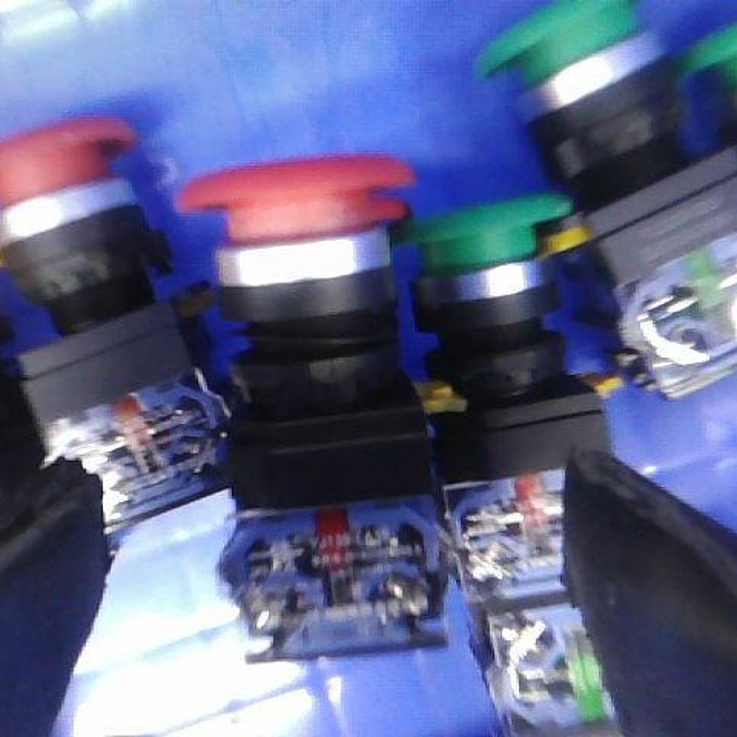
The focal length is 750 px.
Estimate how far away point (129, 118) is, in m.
0.168
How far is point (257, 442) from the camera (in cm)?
11.6
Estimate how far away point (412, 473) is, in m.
0.114
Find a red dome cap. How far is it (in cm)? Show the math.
Location: (63, 154)
Endpoints: (31, 131), (49, 193)
Size in pixels = √((49 − 31)² + (193 − 131)²) = 65 px
Actual size ≈ 1.1 cm
Distance from the camera = focal length × actual size / size in pixels = 750 × 1.1 / 65 = 12.7 cm
